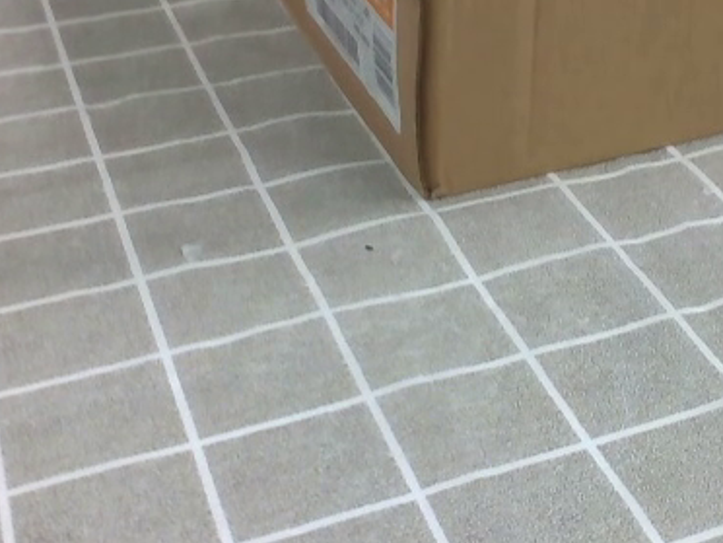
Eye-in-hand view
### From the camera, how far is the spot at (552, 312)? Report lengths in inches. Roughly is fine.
It's roughly 14 in from the lens.

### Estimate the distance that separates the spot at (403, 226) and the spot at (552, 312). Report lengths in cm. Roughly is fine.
Around 7 cm.

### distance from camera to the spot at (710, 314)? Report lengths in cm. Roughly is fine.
Close to 35 cm.

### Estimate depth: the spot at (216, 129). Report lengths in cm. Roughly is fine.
About 45 cm from the camera.

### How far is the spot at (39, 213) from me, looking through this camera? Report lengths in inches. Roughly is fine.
Depth: 16 in.

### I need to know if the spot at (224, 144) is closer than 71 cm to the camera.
yes

